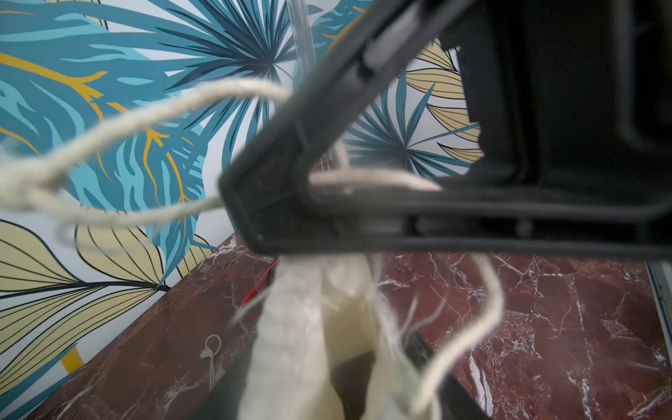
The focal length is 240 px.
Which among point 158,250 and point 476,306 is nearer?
point 476,306

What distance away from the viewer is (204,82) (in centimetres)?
44.4

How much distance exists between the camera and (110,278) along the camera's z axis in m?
0.391

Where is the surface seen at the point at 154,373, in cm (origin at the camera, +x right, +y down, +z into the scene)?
(-27.6, 23.4, 35.8)

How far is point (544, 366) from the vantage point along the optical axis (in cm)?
30.5

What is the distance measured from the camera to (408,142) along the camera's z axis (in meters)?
0.618

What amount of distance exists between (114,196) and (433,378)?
488mm

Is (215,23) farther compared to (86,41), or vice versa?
(215,23)

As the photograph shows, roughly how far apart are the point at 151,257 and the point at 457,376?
20.70 inches

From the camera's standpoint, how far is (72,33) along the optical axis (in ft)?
0.979

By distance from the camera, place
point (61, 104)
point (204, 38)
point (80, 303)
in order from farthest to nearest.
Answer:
point (204, 38) → point (80, 303) → point (61, 104)

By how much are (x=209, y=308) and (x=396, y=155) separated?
0.559 m

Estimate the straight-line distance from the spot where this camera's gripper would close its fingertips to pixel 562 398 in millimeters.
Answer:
368

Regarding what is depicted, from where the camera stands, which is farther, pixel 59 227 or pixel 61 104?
pixel 59 227

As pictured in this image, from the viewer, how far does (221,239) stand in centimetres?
55.2

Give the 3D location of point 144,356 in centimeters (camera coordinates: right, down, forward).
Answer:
(-30.6, 22.1, 37.7)

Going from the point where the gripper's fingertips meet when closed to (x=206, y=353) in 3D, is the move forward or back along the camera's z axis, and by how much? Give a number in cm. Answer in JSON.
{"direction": "forward", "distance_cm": 27.2}

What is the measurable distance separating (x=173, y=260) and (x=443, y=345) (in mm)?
504

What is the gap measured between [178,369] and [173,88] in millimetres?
426

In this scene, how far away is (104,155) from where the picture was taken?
1.146ft

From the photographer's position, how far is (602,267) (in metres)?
0.388

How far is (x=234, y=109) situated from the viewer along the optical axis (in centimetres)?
50.7

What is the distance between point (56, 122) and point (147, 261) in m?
0.234

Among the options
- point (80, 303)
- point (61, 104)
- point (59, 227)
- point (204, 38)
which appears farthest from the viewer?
point (204, 38)

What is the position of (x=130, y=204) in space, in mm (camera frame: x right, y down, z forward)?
(-341, -7, 391)

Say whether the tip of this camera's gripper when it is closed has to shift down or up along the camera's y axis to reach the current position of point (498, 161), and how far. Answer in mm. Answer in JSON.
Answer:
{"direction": "up", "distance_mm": 62}

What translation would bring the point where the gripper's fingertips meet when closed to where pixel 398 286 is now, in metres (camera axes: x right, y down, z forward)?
(0.109, 0.076, 0.313)
